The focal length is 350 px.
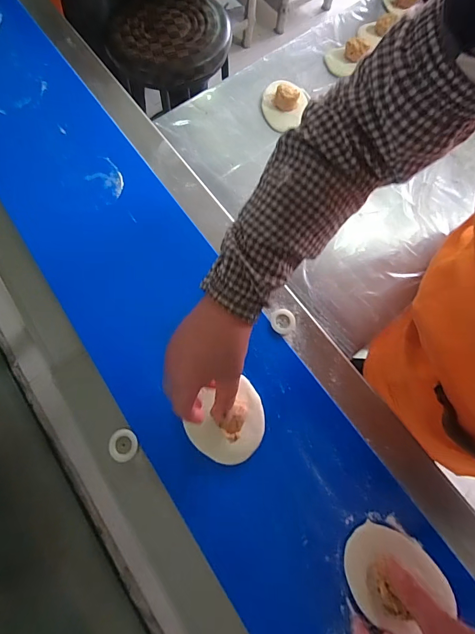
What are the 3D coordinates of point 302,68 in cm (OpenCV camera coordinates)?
(12.0, -45.7, 57.5)

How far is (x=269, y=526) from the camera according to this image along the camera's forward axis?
1.339 feet

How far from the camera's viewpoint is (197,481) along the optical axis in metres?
0.41

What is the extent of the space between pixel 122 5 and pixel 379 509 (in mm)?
1094

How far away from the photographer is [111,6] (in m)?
0.71

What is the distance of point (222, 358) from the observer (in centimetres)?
33.5

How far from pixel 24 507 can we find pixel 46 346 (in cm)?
50.6

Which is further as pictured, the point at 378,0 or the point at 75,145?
the point at 378,0

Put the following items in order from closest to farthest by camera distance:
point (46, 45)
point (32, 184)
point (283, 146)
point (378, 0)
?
point (283, 146), point (32, 184), point (46, 45), point (378, 0)

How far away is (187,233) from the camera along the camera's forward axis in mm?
470

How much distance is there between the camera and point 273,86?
558 millimetres

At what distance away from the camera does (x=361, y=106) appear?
9.92 inches

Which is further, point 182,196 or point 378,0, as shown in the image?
point 378,0

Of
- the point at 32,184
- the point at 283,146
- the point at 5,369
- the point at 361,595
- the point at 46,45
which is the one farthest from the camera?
the point at 5,369

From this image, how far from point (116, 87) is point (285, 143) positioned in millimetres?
399

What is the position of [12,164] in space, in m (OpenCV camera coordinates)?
(-0.333, -0.225, 0.464)

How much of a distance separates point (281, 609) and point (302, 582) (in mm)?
29

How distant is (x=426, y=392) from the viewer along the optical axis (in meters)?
0.51

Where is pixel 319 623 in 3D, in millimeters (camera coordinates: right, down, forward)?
(73, 275, 397)

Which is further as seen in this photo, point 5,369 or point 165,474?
point 5,369

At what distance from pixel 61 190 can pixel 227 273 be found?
32.1 cm

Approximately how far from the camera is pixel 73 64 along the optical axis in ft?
1.67

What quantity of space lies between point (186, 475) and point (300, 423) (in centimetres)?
13.4
